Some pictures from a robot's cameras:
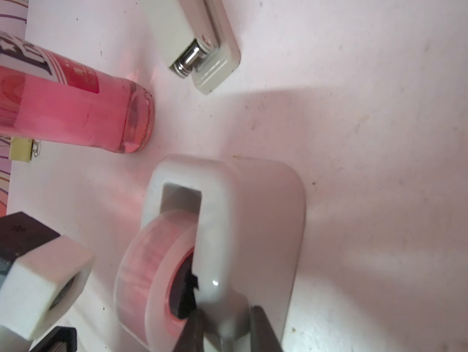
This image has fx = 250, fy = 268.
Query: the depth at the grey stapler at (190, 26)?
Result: 12.9 cm
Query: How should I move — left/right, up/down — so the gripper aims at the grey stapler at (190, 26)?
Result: left: 2.2 cm, up: 9.4 cm
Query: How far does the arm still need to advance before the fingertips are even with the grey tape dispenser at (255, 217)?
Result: 1.7 cm
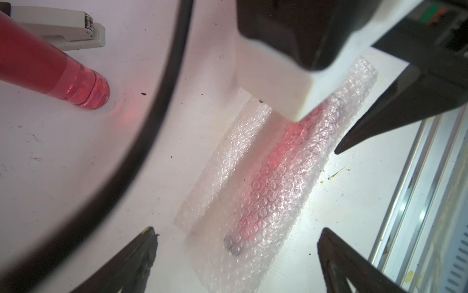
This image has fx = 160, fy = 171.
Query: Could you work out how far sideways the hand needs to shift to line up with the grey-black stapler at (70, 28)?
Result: left: 22.4 cm
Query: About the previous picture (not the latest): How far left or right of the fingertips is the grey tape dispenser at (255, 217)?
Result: right: 0.9 cm
